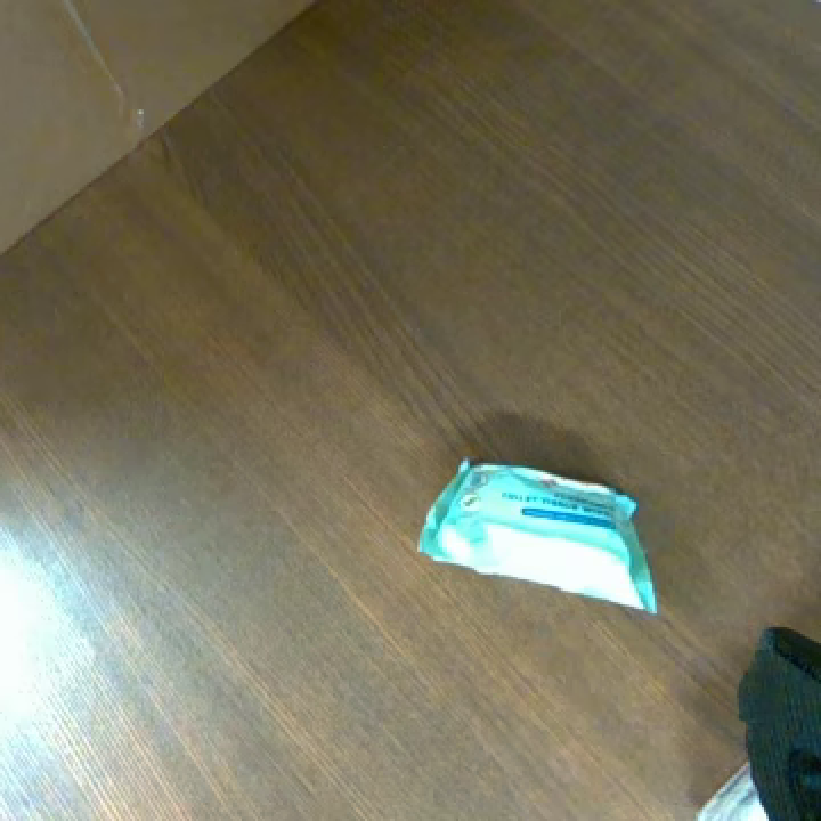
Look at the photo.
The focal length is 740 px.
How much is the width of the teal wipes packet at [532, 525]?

~0.058 m

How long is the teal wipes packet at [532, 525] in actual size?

~0.113 m

